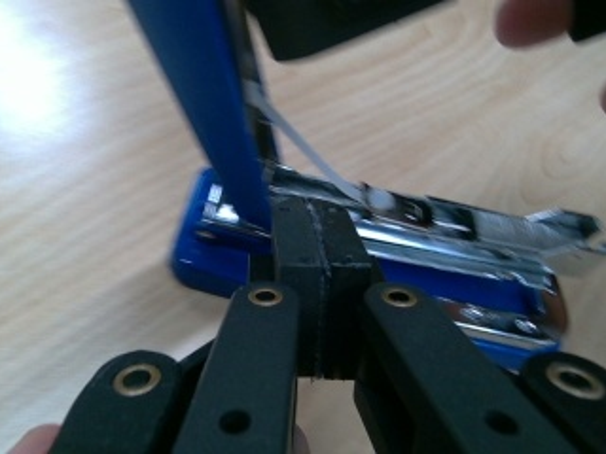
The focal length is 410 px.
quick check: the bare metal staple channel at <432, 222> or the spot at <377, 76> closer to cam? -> It looks like the bare metal staple channel at <432, 222> is nearer.
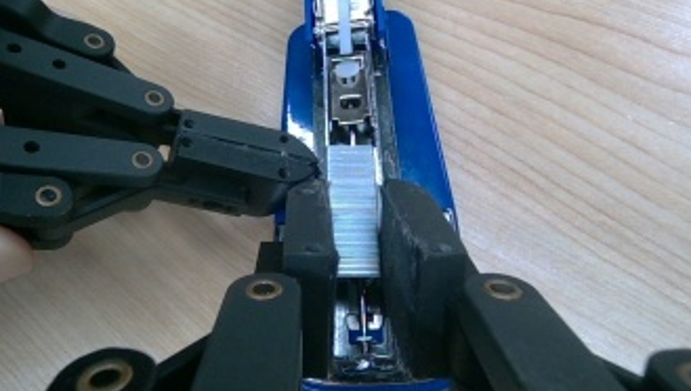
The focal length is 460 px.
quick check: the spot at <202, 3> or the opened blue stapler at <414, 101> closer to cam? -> It looks like the opened blue stapler at <414, 101> is nearer.
